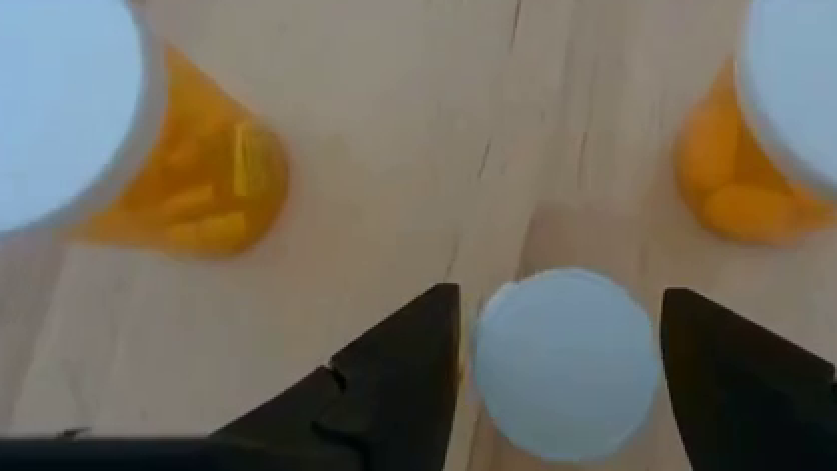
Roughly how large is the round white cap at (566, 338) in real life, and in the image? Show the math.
Real size ≈ 2.6 cm
Opposite edges: (566, 269), (566, 459)
Size in pixels = 459 − 269 = 190 px
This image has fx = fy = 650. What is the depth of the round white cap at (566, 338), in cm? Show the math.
Depth = focal length × real size / size in pixels = 650 × 2.6 / 190 = 8.9 cm
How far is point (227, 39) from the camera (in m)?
0.166
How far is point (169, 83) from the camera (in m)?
0.105
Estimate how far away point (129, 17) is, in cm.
9.6
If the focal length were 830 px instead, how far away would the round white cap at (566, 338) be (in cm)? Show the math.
Depth = focal length × real size / size in pixels = 830 × 2.6 / 190 = 11.4 cm
